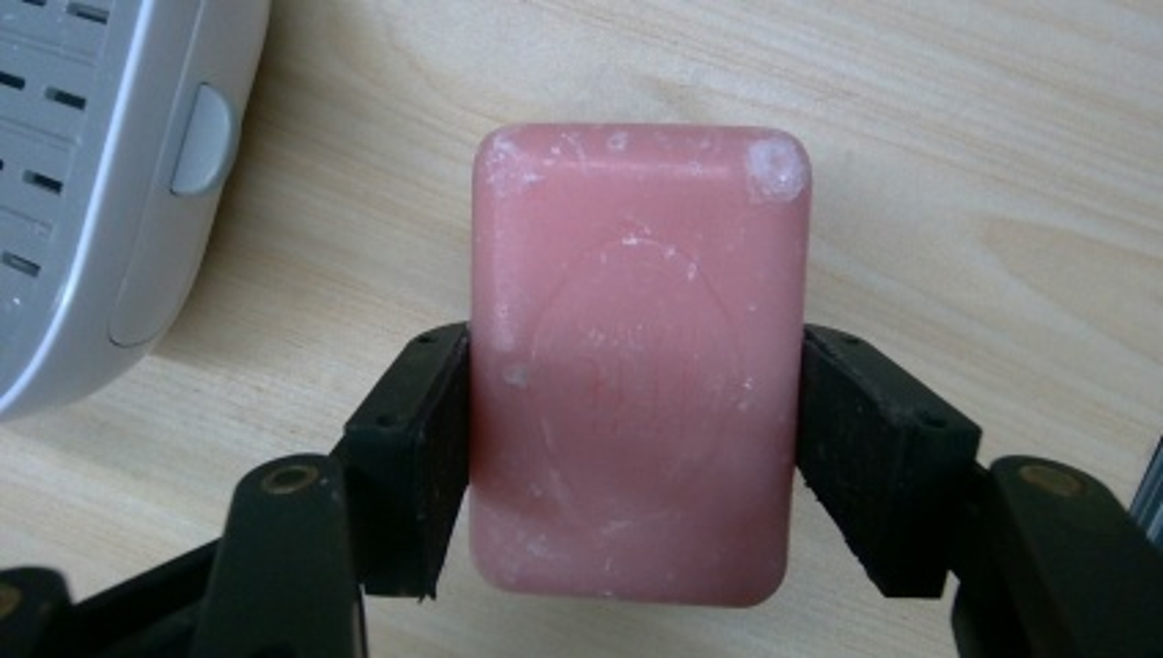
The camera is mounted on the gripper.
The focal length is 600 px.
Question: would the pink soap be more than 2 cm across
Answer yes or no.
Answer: Yes

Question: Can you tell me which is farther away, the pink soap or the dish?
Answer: The dish

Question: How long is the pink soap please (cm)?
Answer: Approximately 7.0 cm

